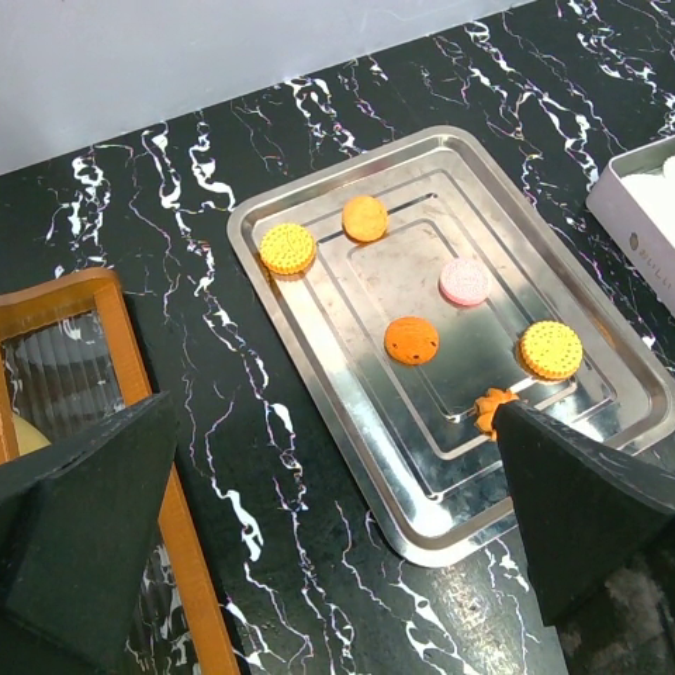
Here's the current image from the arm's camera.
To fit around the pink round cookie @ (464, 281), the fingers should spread 4 cm.
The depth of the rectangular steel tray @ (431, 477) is 41 cm.
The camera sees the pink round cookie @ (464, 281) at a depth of 47 cm.
